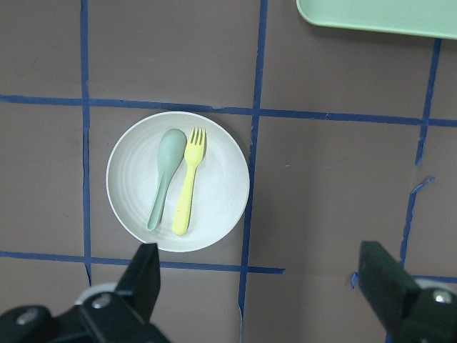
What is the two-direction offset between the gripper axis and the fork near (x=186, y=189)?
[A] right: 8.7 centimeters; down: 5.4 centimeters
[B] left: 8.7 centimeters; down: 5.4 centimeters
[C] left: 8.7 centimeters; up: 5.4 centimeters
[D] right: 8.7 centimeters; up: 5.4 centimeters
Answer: B
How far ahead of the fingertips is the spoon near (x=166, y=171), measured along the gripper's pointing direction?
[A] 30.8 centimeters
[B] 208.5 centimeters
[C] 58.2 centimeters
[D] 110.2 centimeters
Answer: A
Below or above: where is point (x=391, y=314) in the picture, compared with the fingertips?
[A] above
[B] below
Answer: B
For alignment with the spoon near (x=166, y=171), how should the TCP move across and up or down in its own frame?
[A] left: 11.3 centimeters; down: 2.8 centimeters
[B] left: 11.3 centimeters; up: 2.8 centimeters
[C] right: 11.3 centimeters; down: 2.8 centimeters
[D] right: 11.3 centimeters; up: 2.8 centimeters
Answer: A
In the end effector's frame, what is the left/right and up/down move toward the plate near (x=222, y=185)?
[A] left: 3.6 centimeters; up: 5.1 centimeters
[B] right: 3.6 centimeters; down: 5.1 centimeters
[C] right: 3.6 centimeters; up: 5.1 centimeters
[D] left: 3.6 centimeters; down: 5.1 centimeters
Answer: D
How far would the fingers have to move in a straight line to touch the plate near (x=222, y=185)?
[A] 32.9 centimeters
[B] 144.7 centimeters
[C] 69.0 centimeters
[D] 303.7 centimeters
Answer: A
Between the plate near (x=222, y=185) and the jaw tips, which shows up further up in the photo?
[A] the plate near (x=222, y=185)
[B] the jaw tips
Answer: A
